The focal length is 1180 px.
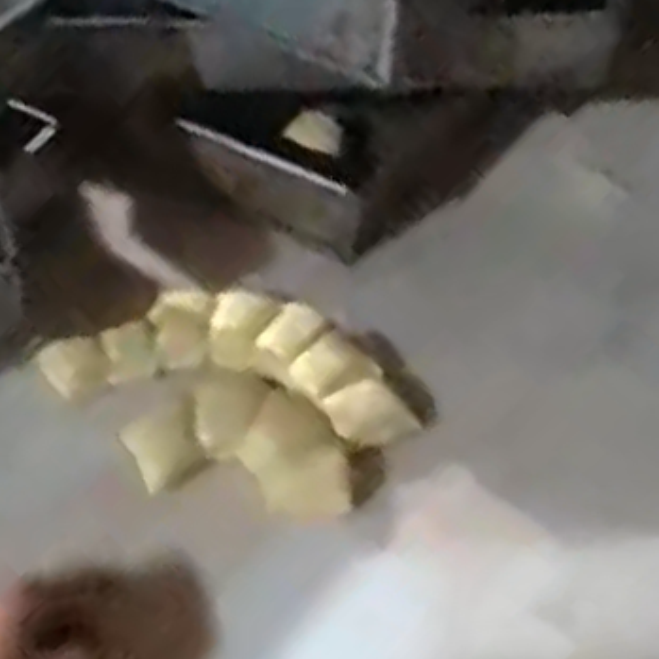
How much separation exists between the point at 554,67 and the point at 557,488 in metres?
0.324

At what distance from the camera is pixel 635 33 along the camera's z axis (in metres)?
0.905

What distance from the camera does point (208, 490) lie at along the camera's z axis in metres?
0.691

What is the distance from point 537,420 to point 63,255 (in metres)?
0.357

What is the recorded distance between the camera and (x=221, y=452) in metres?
0.704

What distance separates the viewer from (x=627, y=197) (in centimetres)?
92.2

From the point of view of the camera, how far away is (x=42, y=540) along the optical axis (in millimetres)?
673

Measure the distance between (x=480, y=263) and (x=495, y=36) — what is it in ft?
0.512

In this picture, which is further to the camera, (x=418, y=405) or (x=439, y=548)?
(x=418, y=405)

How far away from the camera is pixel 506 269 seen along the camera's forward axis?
88.2 cm

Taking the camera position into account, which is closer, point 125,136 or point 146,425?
point 146,425

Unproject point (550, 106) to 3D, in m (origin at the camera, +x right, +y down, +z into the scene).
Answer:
(0.163, -0.165, 0.952)

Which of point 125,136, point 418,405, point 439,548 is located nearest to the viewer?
point 439,548

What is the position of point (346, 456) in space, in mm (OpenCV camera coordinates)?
(10, 77, 714)

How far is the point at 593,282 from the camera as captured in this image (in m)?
0.882

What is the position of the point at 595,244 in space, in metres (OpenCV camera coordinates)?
(0.189, -0.058, 0.900)

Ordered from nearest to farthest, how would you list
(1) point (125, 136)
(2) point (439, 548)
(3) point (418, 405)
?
(2) point (439, 548) → (3) point (418, 405) → (1) point (125, 136)

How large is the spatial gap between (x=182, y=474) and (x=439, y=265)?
0.275m

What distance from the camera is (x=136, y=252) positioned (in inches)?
34.85

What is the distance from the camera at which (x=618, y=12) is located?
2.890ft

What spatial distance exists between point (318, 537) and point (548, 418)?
20.5cm

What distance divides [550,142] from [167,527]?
0.448 metres
